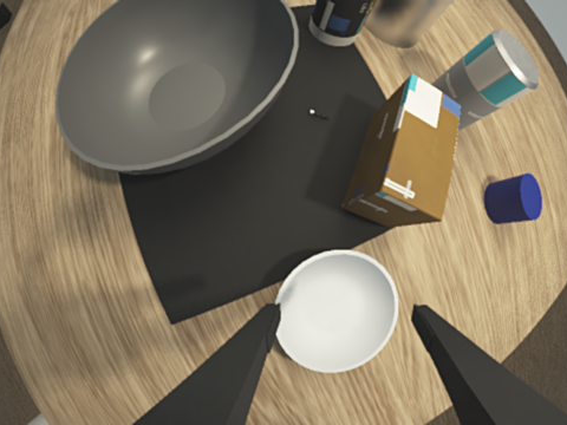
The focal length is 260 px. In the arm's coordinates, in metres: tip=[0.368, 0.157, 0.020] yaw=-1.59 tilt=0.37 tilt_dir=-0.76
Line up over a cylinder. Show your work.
Cylinder: at (513, 200)
Spot straight below the gripper: (308, 281)
Error right in the picture: about 0.212 m
Error up in the picture: about 0.077 m
Picture right, in the arm's axes = (cos(yaw), sin(yaw)) = (cos(-1.59), sin(-1.59)) = (-0.019, -1.000)
Picture up, in the arm's axes = (-sin(yaw), cos(yaw)) = (1.000, -0.019)
Move = error right * picture right + error up * picture up = 0.212 * (-0.019, -1.000) + 0.077 * (1.000, -0.019) = (0.073, -0.213) m
Goal = tip + move = (0.368, 0.157) + (0.073, -0.213) = (0.441, -0.056) m
Length of the move = sqrt(0.073^2 + (-0.213)^2) = 0.225 m
Lined up already (within 0.02 m)? 0.225 >= 0.02, so no
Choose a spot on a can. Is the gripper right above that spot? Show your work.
Can: at (489, 77)
Spot straight below the gripper: (308, 281)
Error right in the picture: about 0.138 m
Error up in the picture: about 0.174 m
Picture right, in the arm's axes = (cos(yaw), sin(yaw)) = (cos(-1.59), sin(-1.59)) = (-0.019, -1.000)
Picture up, in the arm's axes = (-sin(yaw), cos(yaw)) = (1.000, -0.019)
Move = error right * picture right + error up * picture up = 0.138 * (-0.019, -1.000) + 0.174 * (1.000, -0.019) = (0.171, -0.141) m
Goal = tip + move = (0.368, 0.157) + (0.171, -0.141) = (0.539, 0.016) m
Length of the move = sqrt(0.171^2 + (-0.141)^2) = 0.222 m
Lined up (within 0.02 m)? 0.222 >= 0.02, so no
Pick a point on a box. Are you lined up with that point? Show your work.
Box: at (406, 158)
Spot straight below the gripper: (308, 281)
Error right in the picture: about 0.047 m
Error up in the picture: about 0.086 m
Picture right, in the arm's axes = (cos(yaw), sin(yaw)) = (cos(-1.59), sin(-1.59)) = (-0.019, -1.000)
Picture up, in the arm's axes = (-sin(yaw), cos(yaw)) = (1.000, -0.019)
Move = error right * picture right + error up * picture up = 0.047 * (-0.019, -1.000) + 0.086 * (1.000, -0.019) = (0.085, -0.049) m
Goal = tip + move = (0.368, 0.157) + (0.085, -0.049) = (0.453, 0.108) m
Length of the move = sqrt(0.085^2 + (-0.049)^2) = 0.098 m
Lined up (within 0.02 m)? 0.098 >= 0.02, so no
